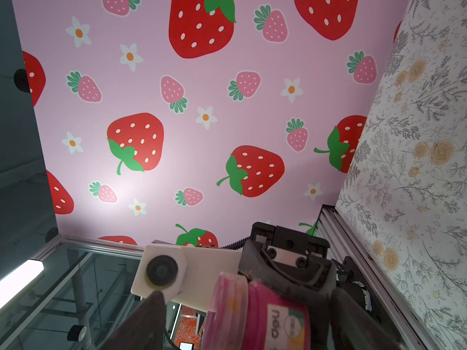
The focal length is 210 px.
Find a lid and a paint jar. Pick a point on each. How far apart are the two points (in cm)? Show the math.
Lid: at (227, 315), depth ≈ 7.7 cm
Paint jar: at (256, 334), depth ≈ 7.4 cm
Difference across the image ≈ 1.1 cm
Depth difference = 7.7 - 7.4 = 0.3 cm
Total distance = √(difference across the image² + depth difference²) = √(1.1² + 0.3²) = 1.1 cm
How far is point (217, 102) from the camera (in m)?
0.606
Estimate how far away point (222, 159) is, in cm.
67.0
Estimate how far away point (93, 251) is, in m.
0.802
